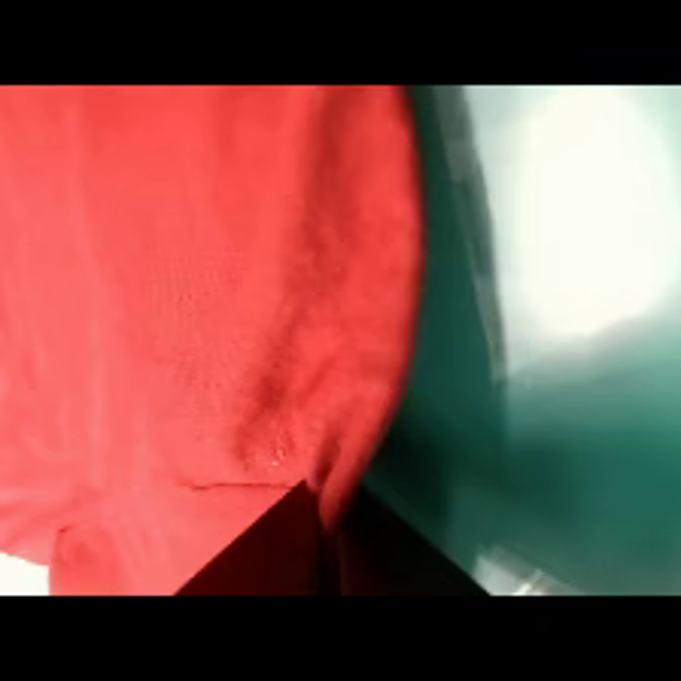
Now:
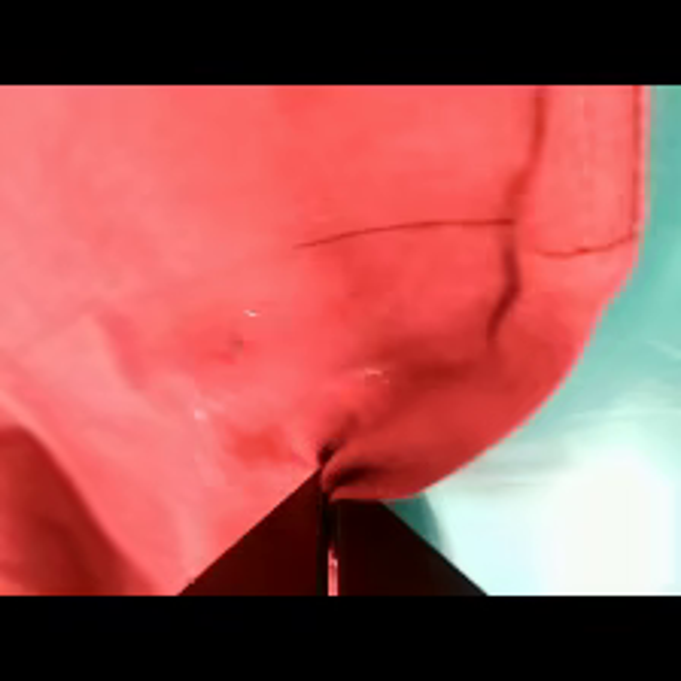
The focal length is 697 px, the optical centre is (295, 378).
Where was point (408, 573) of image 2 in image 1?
on the gripper
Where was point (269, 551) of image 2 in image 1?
on the gripper
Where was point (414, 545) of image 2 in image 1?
on the gripper
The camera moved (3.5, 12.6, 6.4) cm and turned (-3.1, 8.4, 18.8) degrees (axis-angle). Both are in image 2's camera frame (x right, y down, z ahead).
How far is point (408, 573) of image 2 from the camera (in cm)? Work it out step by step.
In image 1: it moves with the camera, so can't triangulate
Depth by eye ≈ 11.2 cm
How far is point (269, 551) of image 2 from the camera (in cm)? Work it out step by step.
In image 1: it moves with the camera, so can't triangulate
Depth by eye ≈ 12.0 cm
